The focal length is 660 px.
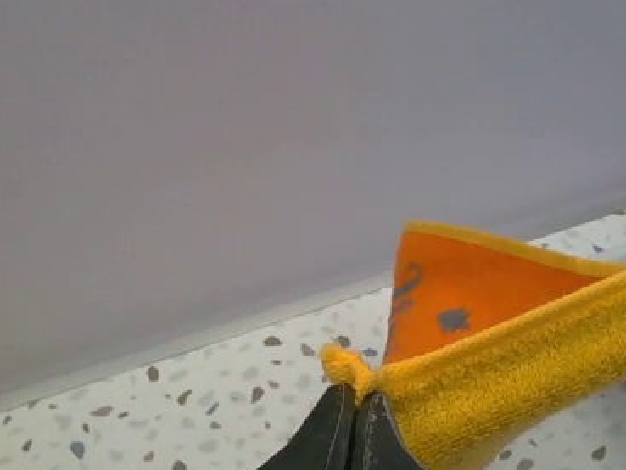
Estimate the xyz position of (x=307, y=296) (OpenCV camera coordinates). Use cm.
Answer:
(-0.5, 7.2, 77.8)

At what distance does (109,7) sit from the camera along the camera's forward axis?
1.704ft

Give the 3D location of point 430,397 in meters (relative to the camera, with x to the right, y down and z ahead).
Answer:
(0.026, 0.036, 0.143)

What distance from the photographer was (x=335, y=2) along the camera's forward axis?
575 millimetres

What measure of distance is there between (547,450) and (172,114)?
466mm

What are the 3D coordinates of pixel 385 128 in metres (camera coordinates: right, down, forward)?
(0.075, -0.107, 0.678)

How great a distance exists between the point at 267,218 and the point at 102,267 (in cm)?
16.6

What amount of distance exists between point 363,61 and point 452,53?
9.4 cm

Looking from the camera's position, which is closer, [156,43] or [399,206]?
[156,43]

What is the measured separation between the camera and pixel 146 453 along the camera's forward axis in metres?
0.639

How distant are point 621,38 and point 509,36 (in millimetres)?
157

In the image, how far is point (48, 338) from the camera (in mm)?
694

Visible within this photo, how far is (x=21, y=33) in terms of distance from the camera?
51.1cm

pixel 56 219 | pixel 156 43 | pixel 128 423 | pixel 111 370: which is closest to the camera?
pixel 156 43

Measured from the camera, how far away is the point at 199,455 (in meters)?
0.633

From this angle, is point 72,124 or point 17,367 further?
point 17,367

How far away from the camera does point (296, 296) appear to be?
0.776 meters

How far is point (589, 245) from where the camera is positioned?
0.818m

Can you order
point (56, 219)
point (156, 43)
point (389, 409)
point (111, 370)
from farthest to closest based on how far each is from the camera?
point (111, 370) > point (56, 219) > point (156, 43) > point (389, 409)

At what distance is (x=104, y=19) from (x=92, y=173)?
0.442 feet

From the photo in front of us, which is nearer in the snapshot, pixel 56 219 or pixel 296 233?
pixel 56 219

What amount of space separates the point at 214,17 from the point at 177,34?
0.032 metres

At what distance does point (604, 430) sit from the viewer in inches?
24.49
